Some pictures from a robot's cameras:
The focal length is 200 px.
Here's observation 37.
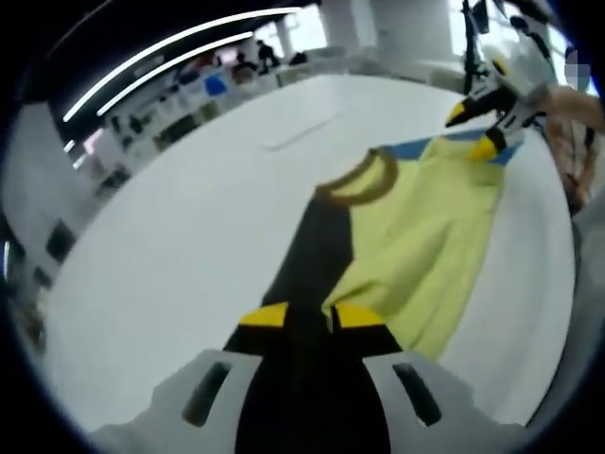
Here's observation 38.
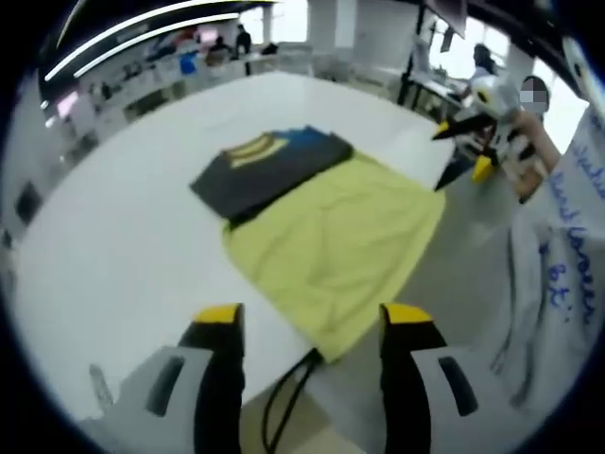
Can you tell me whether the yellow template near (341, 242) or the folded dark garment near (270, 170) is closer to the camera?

Looks like the yellow template.

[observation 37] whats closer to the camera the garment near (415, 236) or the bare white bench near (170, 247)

Looks like the garment.

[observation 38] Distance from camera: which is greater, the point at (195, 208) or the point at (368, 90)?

The point at (368, 90) is further.

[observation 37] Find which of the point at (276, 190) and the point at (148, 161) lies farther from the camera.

The point at (148, 161) lies farther out.

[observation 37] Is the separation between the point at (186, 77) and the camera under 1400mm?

no

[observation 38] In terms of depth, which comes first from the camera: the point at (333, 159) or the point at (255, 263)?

The nearer one is the point at (255, 263).

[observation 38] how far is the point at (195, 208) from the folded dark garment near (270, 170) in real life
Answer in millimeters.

Roughly 157mm.

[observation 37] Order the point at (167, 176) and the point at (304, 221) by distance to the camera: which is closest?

The point at (304, 221) is nearer.

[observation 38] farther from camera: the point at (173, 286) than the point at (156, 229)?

no

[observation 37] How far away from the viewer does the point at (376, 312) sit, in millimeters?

Somewhere near 133mm.

